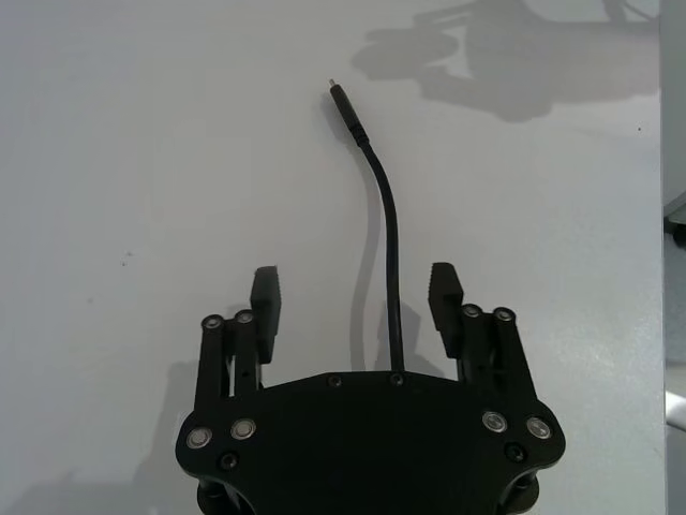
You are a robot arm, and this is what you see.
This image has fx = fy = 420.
1. Of the surface at 540,358 and the white table near 140,161, which sits deeper in the scene?
the white table near 140,161
2. Which has the larger distance to the camera, the surface at 329,447 or the surface at 49,247?
the surface at 49,247
3. Depth estimate for the surface at 441,490, please.
3.7 in
4. Where along the depth axis is the surface at 181,353, counting from the camera?
7.6 in
5. How far from the camera would you say the surface at 212,244 is?
8.4 in
6. the depth at the surface at 118,282?
8.1 in
